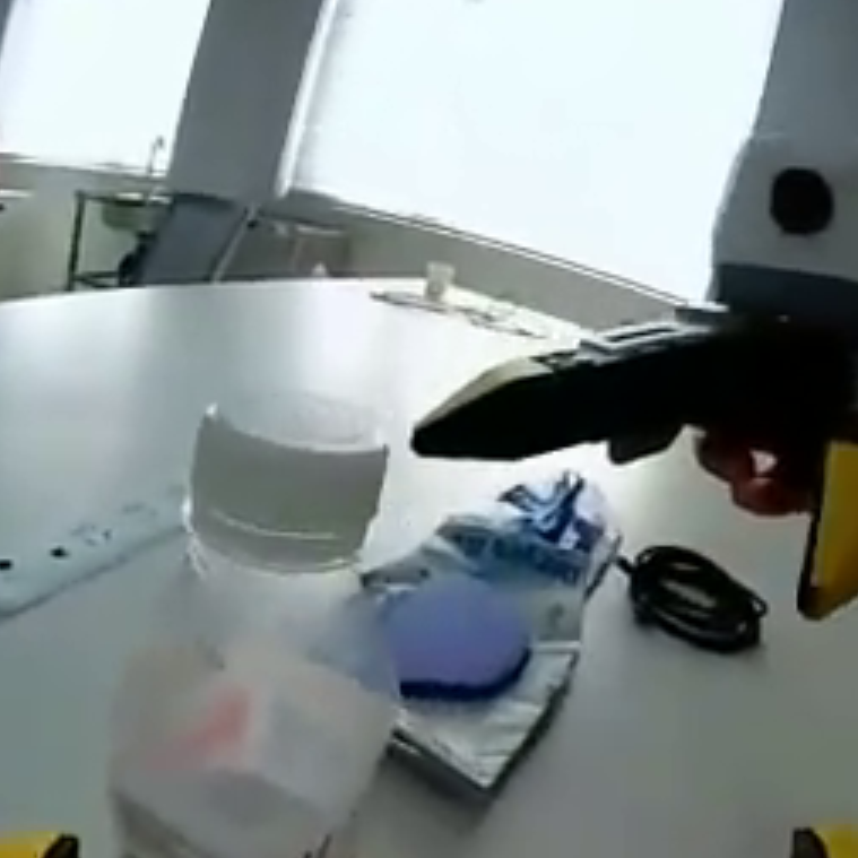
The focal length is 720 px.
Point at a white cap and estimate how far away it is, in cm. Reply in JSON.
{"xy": [286, 462], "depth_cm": 10.5}
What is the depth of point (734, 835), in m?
0.292
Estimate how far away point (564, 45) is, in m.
2.144
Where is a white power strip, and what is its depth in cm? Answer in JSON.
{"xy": [15, 581], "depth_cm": 32.4}
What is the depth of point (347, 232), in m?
2.622
